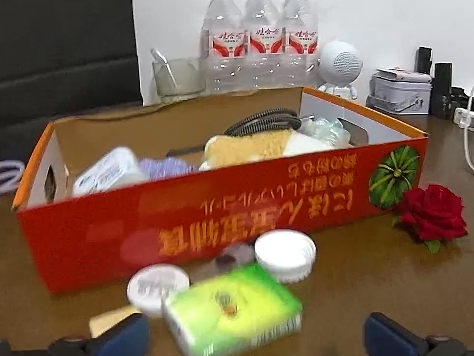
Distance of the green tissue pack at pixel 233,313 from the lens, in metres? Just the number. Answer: 0.19
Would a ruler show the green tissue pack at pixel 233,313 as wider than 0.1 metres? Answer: No.
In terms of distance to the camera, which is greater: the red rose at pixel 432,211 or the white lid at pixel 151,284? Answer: red rose
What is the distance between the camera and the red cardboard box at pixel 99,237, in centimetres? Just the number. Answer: 21
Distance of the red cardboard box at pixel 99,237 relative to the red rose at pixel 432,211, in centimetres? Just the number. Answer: 24
